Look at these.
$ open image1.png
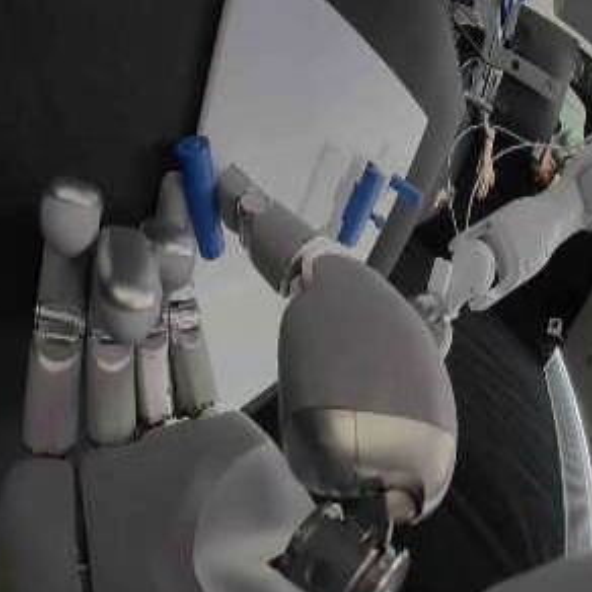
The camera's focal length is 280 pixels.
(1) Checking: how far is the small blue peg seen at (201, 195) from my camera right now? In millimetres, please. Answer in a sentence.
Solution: In camera coordinates, the small blue peg seen at (201, 195) has a depth of 110mm.
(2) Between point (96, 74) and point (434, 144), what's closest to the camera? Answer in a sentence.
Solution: Looking at point (96, 74) and point (434, 144), what sits nearer the lens is point (96, 74).
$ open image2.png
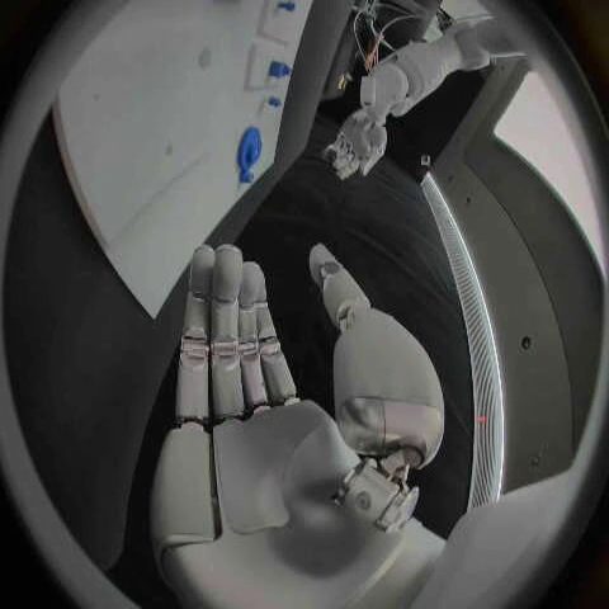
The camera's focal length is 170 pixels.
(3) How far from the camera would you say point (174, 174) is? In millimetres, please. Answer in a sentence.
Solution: Point (174, 174) is at a depth of 124mm.
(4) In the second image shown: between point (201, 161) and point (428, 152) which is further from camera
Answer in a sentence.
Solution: Of the pair point (201, 161) and point (428, 152), the one farther out is point (428, 152).
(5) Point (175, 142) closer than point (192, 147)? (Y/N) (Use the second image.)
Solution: Y
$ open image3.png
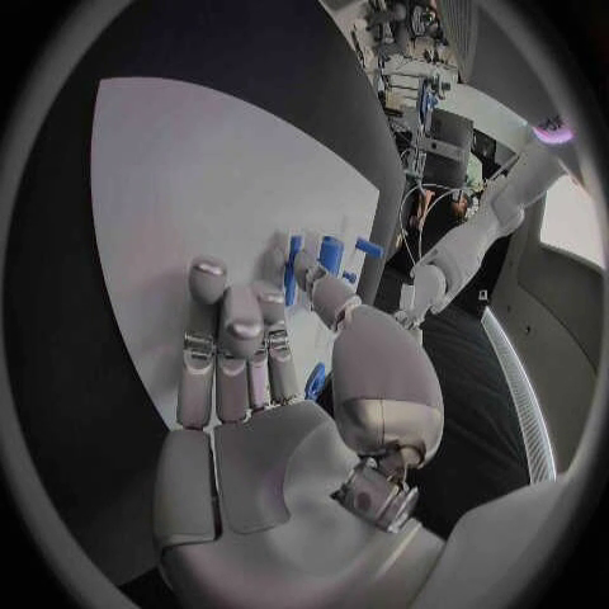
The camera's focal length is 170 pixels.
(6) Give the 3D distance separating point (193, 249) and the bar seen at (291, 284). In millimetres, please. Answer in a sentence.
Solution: Point (193, 249) and the bar seen at (291, 284) are 85mm apart.
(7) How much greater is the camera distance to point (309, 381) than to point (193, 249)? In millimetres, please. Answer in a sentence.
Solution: Relative to point (193, 249), point (309, 381) is further back by 238mm.
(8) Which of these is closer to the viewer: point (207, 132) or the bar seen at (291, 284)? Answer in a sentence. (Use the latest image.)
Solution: Checking point (207, 132) against the bar seen at (291, 284), the one with less depth is point (207, 132).
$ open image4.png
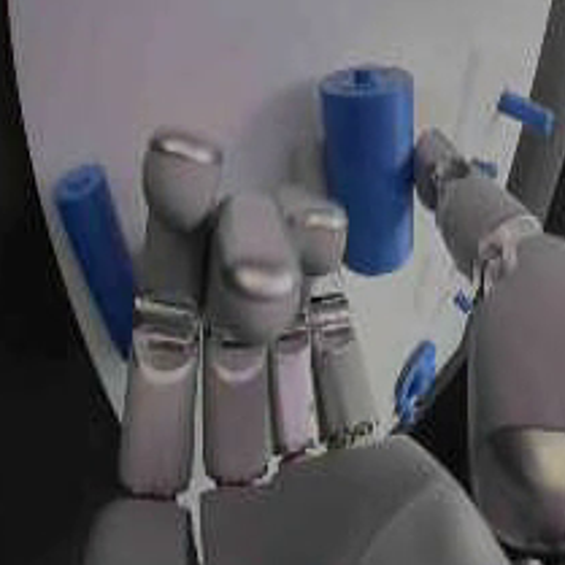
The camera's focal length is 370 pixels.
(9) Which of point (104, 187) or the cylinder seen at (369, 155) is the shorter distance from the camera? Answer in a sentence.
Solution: Comparing point (104, 187) with the cylinder seen at (369, 155), the nearer to the camera is point (104, 187).
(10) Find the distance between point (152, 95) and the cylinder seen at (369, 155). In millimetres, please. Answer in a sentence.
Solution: Between point (152, 95) and the cylinder seen at (369, 155), the distance is 73mm.
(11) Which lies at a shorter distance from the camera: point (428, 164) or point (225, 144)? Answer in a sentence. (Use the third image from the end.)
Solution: The nearer to the camera, of point (428, 164) and point (225, 144), is point (225, 144).
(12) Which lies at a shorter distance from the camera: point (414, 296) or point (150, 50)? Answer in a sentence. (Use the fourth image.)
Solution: Looking at point (414, 296) and point (150, 50), the camera sits closer to point (150, 50).
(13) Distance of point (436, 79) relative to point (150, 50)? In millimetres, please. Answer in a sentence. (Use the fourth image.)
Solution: The actual distance between point (150, 50) and point (436, 79) is close to 153mm.
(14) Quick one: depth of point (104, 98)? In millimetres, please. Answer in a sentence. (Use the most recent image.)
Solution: Point (104, 98) is at a depth of 92mm.
